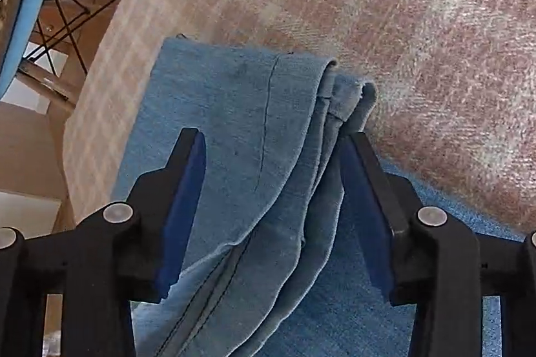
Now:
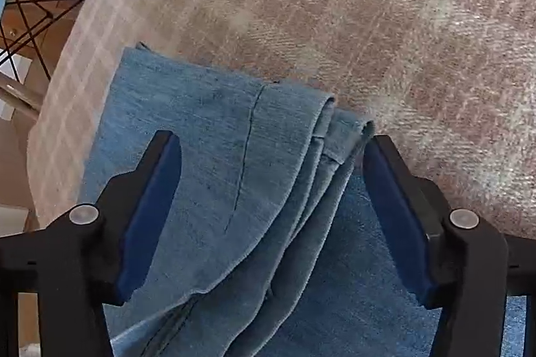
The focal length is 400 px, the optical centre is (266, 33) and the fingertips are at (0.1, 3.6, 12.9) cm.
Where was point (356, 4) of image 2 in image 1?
out of view
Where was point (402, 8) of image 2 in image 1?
[414, 0]
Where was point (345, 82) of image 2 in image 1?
[362, 69]
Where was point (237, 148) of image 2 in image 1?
[259, 114]
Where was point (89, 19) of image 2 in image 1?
[127, 14]
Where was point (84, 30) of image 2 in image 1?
[121, 25]
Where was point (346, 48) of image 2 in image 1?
[363, 38]
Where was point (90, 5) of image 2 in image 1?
[128, 1]
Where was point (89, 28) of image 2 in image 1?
[127, 22]
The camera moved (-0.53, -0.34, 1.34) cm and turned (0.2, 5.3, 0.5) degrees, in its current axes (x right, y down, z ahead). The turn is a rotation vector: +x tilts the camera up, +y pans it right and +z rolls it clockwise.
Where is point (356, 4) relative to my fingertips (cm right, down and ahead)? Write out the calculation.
Match in image 1: out of view, so can't triangulate
Depth by eye ≈ 15.1 cm
Right of the camera = (x - centre x) · depth / focal length = (356 - 266) · 15.1 / 400 = 3.4 cm
Down from the camera = (y - centre y) · depth / focal length = (4 - 33) · 15.1 / 400 = -1.1 cm
From the fingertips = (right, down, depth) - fingertips = (3.4, -1.1, 15.1) - (0.1, 3.6, 12.9) = (3.3, -4.7, 2.2) cm
Between the fingers? no
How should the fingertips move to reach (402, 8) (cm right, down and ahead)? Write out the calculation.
Match in image 1: (414, 0)
Lens distortion: too large to triangulate
Depth by eye ≈ 13.7 cm
Right of the camera ≈ 4.9 cm
Down from the camera ≈ -0.9 cm
From the fingertips = (right, down, depth) - fingertips = (4.9, -0.9, 13.7) - (0.1, 3.6, 12.9) = (4.8, -4.5, 0.8) cm
Between the fingers? no
